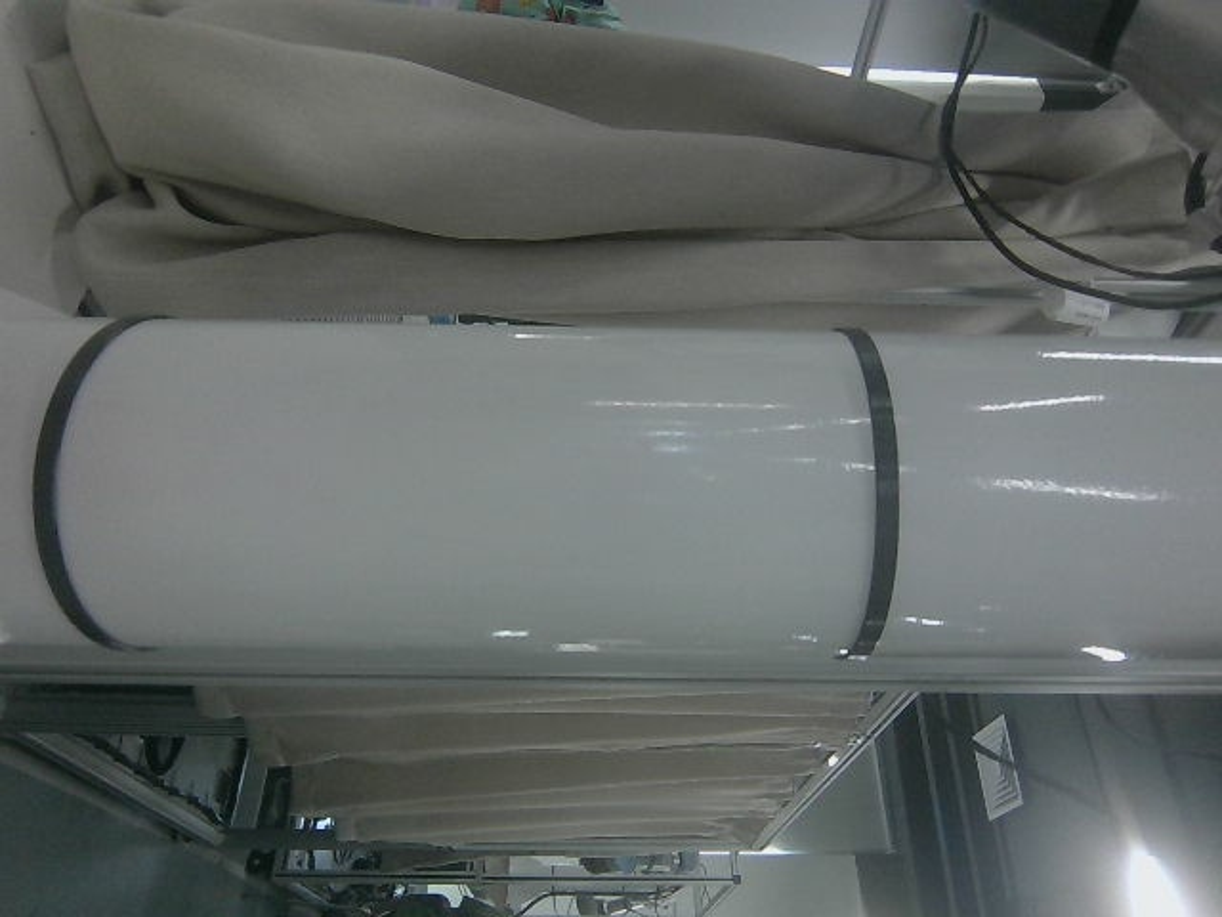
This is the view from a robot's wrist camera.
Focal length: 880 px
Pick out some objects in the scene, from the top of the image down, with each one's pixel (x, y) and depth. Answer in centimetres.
1. beige fabric curtain: [289, 157], 56.5 cm
2. white glossy cylinder: [233, 497], 27.0 cm

